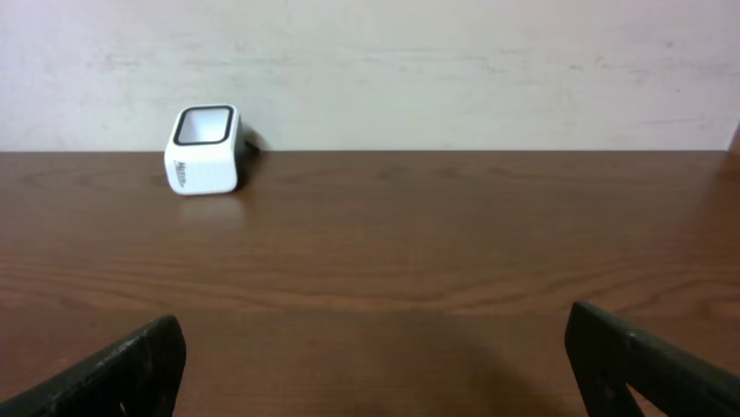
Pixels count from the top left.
The gap from the gripper tips to the scanner is around 43.2 cm.
